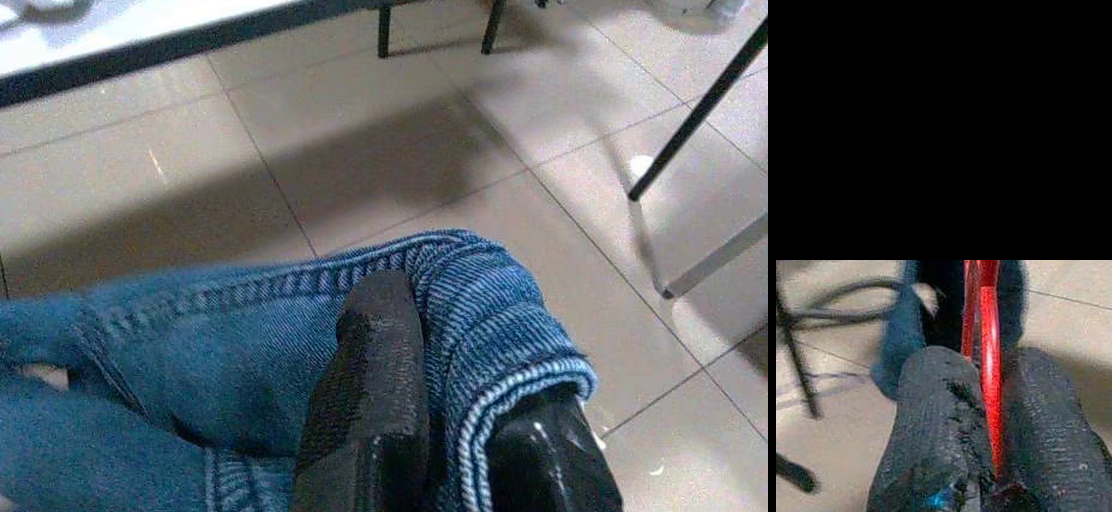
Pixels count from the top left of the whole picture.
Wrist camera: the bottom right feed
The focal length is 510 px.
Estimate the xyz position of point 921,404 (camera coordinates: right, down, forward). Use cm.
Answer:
(-0.3, 0.2, 7.1)

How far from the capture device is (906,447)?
0.066 metres

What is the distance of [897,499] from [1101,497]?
24mm

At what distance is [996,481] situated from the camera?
0.218 feet

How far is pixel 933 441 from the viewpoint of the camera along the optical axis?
0.211ft

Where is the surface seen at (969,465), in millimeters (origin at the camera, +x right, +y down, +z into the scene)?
(3, 10, 63)

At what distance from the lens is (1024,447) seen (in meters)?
0.067

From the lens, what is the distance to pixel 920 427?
0.221 feet

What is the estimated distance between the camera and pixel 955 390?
7.3 cm

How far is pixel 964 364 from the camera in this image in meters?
0.081

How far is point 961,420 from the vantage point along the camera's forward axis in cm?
6.8

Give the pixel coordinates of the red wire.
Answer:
[990, 329]
